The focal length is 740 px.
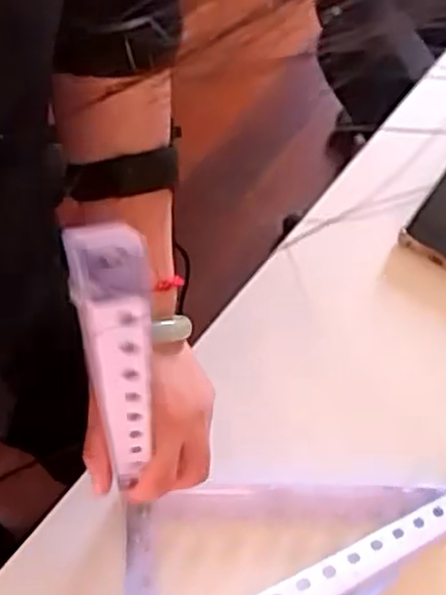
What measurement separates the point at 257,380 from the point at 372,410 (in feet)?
0.325

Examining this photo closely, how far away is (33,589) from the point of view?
1.683 ft

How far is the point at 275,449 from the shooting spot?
0.563 m

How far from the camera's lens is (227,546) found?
0.542 m

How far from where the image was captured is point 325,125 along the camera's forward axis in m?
1.624

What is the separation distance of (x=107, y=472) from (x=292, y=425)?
0.545 ft

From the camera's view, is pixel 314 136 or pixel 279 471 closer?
pixel 279 471

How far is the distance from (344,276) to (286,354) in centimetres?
9.8

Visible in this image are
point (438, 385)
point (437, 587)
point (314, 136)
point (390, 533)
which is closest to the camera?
point (390, 533)

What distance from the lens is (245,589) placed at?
1.763 ft

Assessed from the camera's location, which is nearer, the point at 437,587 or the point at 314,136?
the point at 437,587

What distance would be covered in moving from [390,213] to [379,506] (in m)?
0.263

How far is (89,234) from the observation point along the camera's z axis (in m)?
0.317

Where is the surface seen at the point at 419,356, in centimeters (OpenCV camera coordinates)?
(16.4, 5.2, 64.4)

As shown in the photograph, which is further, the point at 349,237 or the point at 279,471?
the point at 349,237

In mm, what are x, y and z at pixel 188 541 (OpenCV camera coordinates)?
(-25, 185, 542)

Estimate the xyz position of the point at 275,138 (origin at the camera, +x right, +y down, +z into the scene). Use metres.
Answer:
(0.102, -0.314, 1.639)

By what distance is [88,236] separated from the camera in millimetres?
317

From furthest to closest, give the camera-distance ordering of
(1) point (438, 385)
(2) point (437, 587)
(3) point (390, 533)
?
(1) point (438, 385) > (2) point (437, 587) > (3) point (390, 533)

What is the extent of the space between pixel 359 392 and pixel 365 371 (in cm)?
2.1

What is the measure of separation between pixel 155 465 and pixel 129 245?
7.43 inches

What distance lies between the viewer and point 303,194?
1.598 meters

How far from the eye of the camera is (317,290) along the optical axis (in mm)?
656
